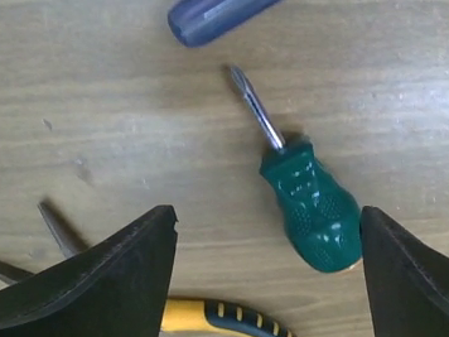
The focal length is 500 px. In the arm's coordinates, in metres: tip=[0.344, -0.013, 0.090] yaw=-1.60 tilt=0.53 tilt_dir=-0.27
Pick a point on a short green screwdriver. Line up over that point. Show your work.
Short green screwdriver: at (322, 212)
Going straight down, the gripper lands at: (249, 140)
Gap right in the picture ≈ 0.027 m
Gap up in the picture ≈ -0.023 m
Picture right, in the arm's axes = (cos(yaw), sin(yaw)) = (cos(-1.60), sin(-1.60)) = (-0.029, -1.000)
Picture up, in the arm's axes = (-sin(yaw), cos(yaw)) = (1.000, -0.029)
Move = gap right × picture right + gap up × picture up = 0.027 × (-0.029, -1.000) + (-0.023) × (1.000, -0.029) = (-0.024, -0.026) m
Goal = tip + move = (0.344, -0.013) + (-0.024, -0.026) = (0.320, -0.039) m
Length of the move = √((-0.024)² + (-0.026)²) = 0.035 m
Lined up to begin with (within 0.02 m)? 0.035 ≥ 0.02, so no
